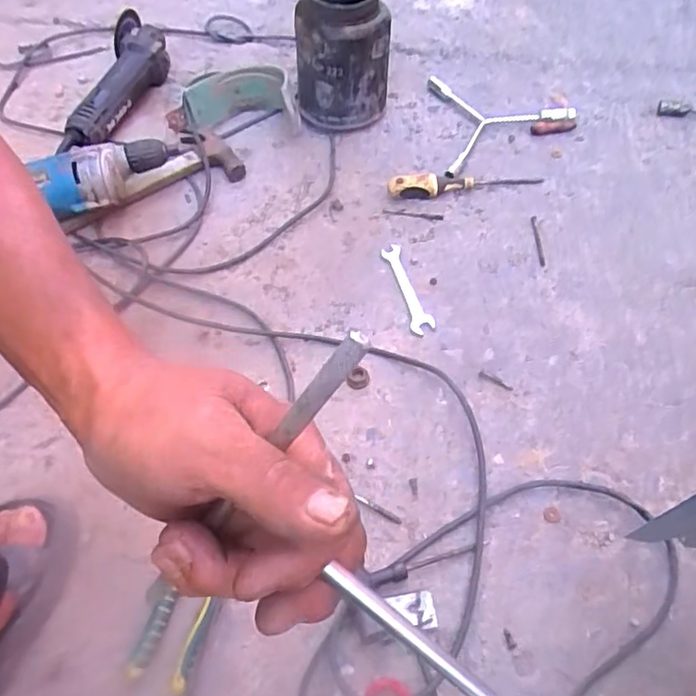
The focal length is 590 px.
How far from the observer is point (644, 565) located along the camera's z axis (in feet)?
1.79

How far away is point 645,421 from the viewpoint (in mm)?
625

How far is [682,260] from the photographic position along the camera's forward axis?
2.466 ft

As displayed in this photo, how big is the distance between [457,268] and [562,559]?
1.222 feet

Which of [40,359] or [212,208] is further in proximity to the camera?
[212,208]

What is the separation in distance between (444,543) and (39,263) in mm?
435

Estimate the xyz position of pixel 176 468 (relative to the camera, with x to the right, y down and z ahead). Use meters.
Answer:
(-0.059, 0.041, 0.204)

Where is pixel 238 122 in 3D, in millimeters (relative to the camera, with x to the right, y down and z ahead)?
(-178, -366, 962)

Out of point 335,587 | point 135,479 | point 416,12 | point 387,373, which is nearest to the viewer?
point 135,479

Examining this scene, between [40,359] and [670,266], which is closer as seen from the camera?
[40,359]

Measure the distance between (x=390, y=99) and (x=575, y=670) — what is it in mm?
841

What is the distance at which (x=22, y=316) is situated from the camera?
0.817 feet

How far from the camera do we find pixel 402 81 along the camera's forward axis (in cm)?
101.9

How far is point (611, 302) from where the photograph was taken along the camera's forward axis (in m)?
0.72

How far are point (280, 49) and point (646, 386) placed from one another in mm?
864

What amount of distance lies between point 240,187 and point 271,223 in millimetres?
89

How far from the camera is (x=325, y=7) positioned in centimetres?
82.2

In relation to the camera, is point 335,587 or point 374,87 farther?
point 374,87

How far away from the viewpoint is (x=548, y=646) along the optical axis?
0.51m

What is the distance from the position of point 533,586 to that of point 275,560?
0.40m

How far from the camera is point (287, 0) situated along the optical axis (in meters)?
1.23

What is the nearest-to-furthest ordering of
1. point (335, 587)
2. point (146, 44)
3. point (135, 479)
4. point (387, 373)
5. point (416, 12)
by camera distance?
point (135, 479) < point (335, 587) < point (387, 373) < point (146, 44) < point (416, 12)

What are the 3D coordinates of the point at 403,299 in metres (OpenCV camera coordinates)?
(0.070, -0.060, 0.739)
